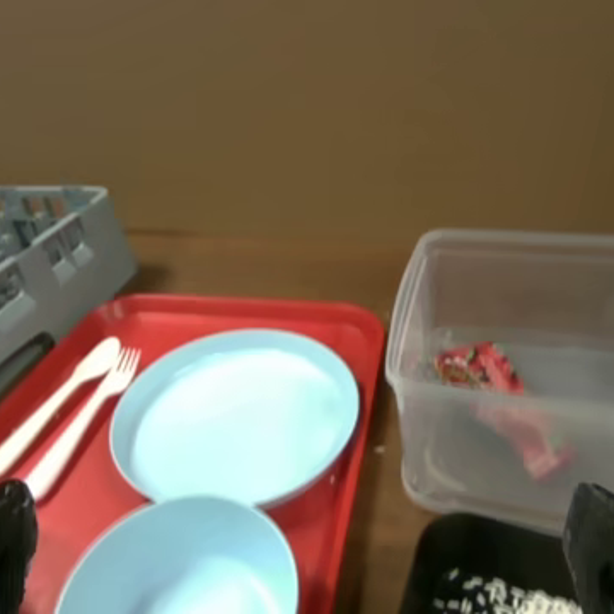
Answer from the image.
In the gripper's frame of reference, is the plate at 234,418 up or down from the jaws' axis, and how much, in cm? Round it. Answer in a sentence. The up/down offset of the plate at 234,418 from the tool axis, in the gripper frame, is 18 centimeters down.
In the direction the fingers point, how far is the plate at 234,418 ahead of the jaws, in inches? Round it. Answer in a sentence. The remaining forward travel before the fingers are even with the plate at 234,418 is 11 inches.
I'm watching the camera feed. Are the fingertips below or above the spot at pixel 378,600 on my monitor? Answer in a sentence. In the photo, the fingertips are above the spot at pixel 378,600.
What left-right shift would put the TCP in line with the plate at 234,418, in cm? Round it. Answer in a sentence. The lateral offset of the plate at 234,418 from the gripper fingertips is 5 centimeters left.
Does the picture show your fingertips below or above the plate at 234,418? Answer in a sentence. In the picture, the fingertips are below the plate at 234,418.
